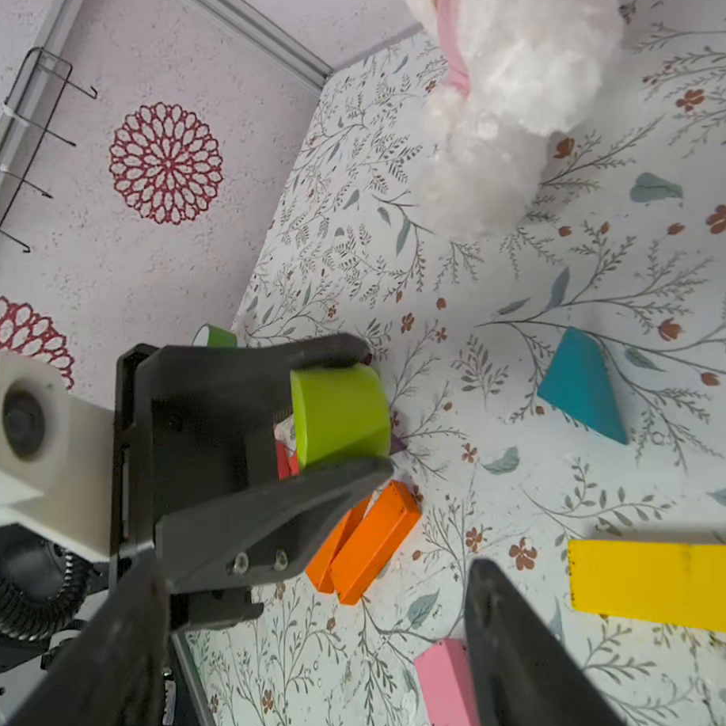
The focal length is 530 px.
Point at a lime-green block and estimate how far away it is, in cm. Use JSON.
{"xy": [340, 402], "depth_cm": 17.5}
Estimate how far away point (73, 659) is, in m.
0.07
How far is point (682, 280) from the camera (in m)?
0.28
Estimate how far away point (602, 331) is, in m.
0.31
